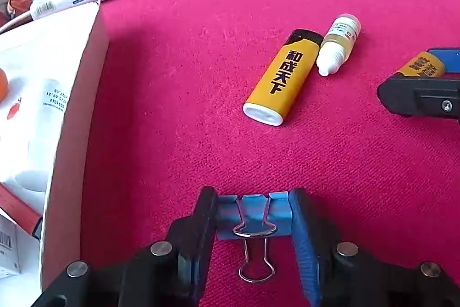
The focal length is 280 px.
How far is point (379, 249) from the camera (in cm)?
11.2
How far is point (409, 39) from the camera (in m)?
0.203
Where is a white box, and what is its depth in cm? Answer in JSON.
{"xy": [72, 123], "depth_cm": 12.6}
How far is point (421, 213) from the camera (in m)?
0.120
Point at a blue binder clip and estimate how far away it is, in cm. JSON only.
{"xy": [254, 216], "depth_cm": 11.1}
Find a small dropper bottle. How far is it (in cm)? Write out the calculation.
Pixel: (339, 44)
Endpoints: (322, 39), (352, 51)
Apparent size = sqrt((352 - 322)^2 + (51 - 39)^2) = 32 px
Physical size ≈ 2.1 cm
Distance from the camera = focal length * physical size / apparent size = 280 * 2.1 / 32 = 18.4 cm
